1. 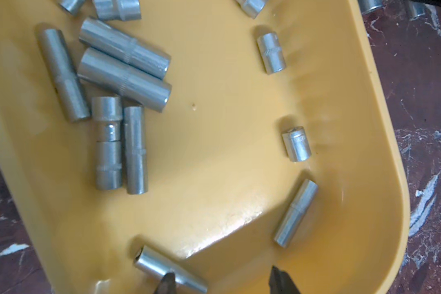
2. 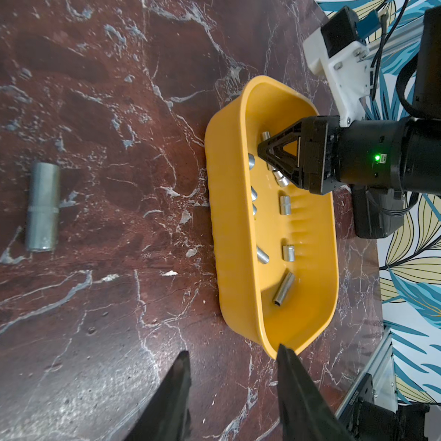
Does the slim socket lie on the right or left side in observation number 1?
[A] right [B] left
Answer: [B]
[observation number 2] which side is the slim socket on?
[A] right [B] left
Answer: [A]
